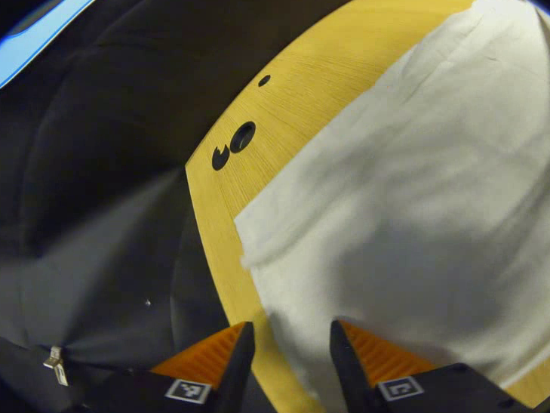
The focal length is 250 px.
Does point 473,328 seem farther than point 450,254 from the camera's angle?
No

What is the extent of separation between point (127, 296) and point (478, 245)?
0.549 m

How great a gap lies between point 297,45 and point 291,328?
1.557 ft

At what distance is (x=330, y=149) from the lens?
196mm

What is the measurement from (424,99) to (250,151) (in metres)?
0.216

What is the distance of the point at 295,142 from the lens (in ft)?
0.797

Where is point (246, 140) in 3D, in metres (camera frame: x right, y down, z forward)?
(-0.040, -0.103, 0.321)

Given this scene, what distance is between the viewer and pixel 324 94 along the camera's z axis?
9.47 inches

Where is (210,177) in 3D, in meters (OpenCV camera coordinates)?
(-0.098, -0.052, 0.359)

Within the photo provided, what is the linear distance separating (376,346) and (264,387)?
12.7 centimetres

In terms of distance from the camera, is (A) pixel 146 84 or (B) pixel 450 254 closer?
(B) pixel 450 254

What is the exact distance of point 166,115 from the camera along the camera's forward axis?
347 millimetres

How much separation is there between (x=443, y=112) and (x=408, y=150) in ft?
0.150

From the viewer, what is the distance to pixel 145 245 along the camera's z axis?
0.442 metres

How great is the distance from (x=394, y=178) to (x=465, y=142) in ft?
0.192

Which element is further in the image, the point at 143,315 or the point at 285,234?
the point at 143,315

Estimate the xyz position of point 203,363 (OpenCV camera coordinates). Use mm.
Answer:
(-35, 82, 86)

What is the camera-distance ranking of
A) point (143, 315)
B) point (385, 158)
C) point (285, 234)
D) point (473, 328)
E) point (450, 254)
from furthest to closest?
point (143, 315) → point (285, 234) → point (385, 158) → point (450, 254) → point (473, 328)

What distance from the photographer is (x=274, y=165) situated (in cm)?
25.3

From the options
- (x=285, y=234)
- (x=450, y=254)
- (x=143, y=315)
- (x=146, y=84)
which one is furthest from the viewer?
(x=143, y=315)

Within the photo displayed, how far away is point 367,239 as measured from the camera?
14.3cm

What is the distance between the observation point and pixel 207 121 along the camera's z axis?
0.419 m

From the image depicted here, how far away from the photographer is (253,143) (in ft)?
0.995
